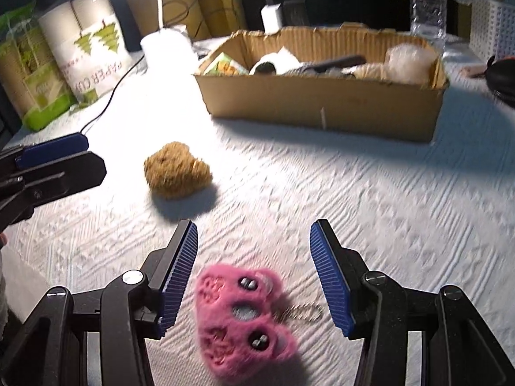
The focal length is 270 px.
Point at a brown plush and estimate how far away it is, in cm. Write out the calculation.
Location: (174, 174)
Edge pixels: (148, 184), (198, 159)
Apparent size = sqrt((198 - 148)**2 + (184 - 159)**2) = 56 px
Actual size ~ 5.1 cm
Distance = focal length * actual size / apparent size = 270 * 5.1 / 56 = 24.6 cm
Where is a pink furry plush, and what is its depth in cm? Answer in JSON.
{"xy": [241, 338], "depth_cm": 11.8}
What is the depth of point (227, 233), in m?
0.21
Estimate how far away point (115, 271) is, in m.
0.19
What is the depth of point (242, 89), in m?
0.27
